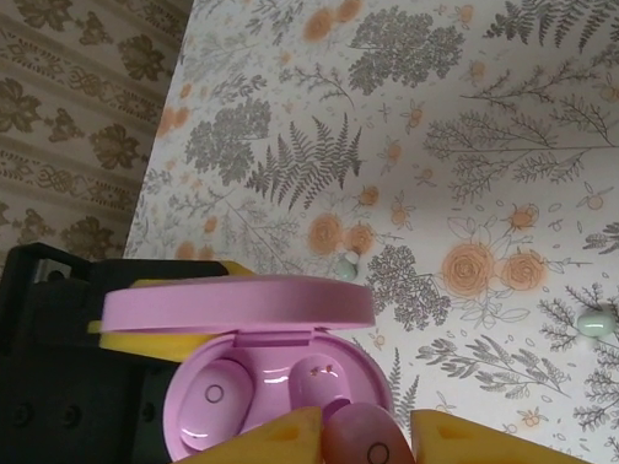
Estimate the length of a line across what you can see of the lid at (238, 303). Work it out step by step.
Physical size ≈ 5.4 cm
Endpoints: (103, 306), (372, 302)
Apparent size = √((372 - 103)² + (306 - 302)²) = 269 px
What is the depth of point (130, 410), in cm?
15.9
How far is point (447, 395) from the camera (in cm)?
34.6
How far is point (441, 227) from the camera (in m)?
0.377
